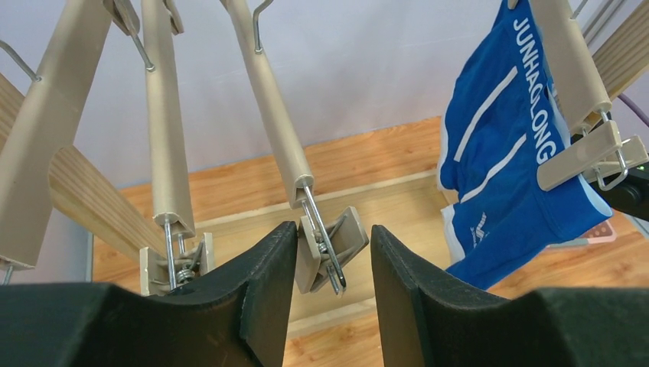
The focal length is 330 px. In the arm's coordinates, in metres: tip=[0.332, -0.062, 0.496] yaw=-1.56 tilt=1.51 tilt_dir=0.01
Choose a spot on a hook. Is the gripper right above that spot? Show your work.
Hook: at (37, 79)
Where the gripper would land: (328, 229)
Error right in the picture ≈ -0.148 m
Error up in the picture ≈ 0.065 m
Picture right, in the arm's axes = (cos(yaw), sin(yaw)) = (cos(-1.56), sin(-1.56)) = (0.011, -1.000)
Picture up, in the arm's axes = (-sin(yaw), cos(yaw)) = (1.000, 0.011)
Move = error right * picture right + error up * picture up = -0.148 * (0.011, -1.000) + 0.065 * (1.000, 0.011) = (0.063, 0.149) m
New position = tip + move = (0.332, -0.062) + (0.063, 0.149) = (0.395, 0.087) m
Distance to move = sqrt(0.063^2 + 0.149^2) = 0.162 m
Lined up (within 0.02 m)? 0.162 >= 0.02, so no
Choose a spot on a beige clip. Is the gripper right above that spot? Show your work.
Beige clip: at (600, 143)
Where the gripper would land: (328, 229)
Error right in the picture ≈ 0.187 m
Error up in the picture ≈ 0.087 m
Picture right, in the arm's axes = (cos(yaw), sin(yaw)) = (cos(-1.56), sin(-1.56)) = (0.011, -1.000)
Picture up, in the arm's axes = (-sin(yaw), cos(yaw)) = (1.000, 0.011)
Move = error right * picture right + error up * picture up = 0.187 * (0.011, -1.000) + 0.087 * (1.000, 0.011) = (0.089, -0.186) m
New position = tip + move = (0.332, -0.062) + (0.089, -0.186) = (0.421, -0.248) m
Distance to move = sqrt(0.089^2 + (-0.186)^2) = 0.206 m
Lined up (within 0.02 m)? 0.206 >= 0.02, so no
